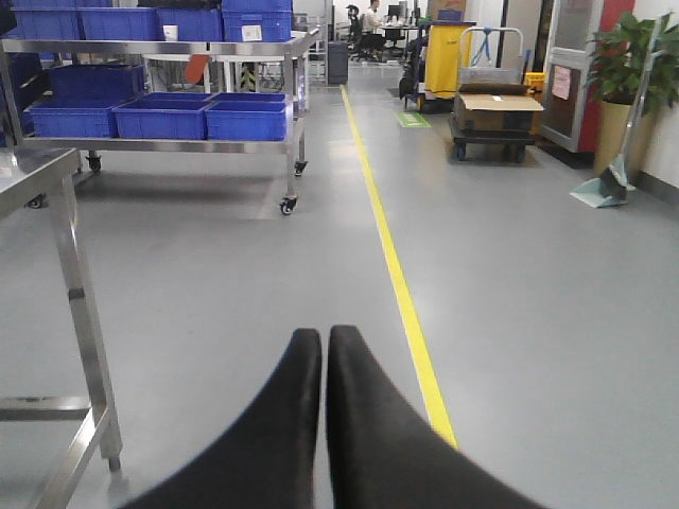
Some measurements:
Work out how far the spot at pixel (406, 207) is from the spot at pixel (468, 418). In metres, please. 1.66 m
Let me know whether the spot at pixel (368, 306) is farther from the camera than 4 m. no
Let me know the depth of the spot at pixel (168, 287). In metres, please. 2.08 m
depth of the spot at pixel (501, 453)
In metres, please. 1.33 m
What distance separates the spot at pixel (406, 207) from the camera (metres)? 2.96 m
